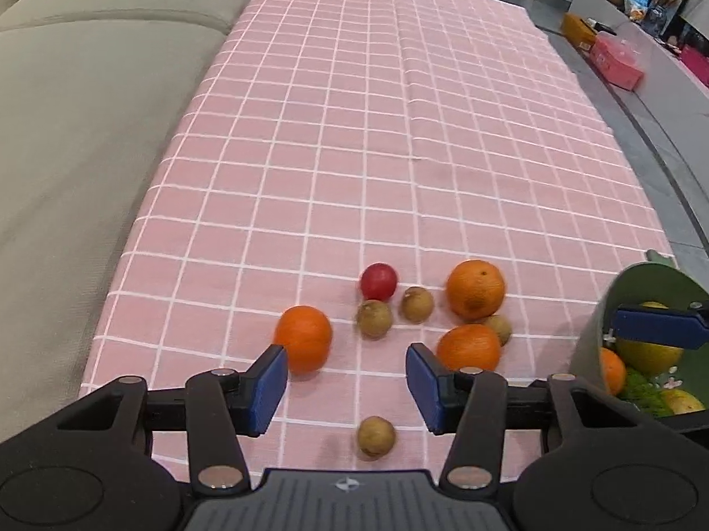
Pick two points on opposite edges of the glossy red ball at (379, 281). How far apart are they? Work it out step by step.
True size ≈ 2.9 cm
Edges: (359, 280), (397, 283)
Size in the image = √((397 - 359)² + (283 - 280)²) = 38 px
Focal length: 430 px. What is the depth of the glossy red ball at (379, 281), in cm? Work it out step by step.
Depth = focal length × true size / size in the image = 430 × 2.9 / 38 = 32.8 cm
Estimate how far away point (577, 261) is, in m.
0.38
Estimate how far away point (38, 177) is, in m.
0.35
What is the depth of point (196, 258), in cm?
32.5
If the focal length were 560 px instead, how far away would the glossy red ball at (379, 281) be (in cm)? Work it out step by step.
Depth = focal length × true size / size in the image = 560 × 2.9 / 38 = 42.7 cm
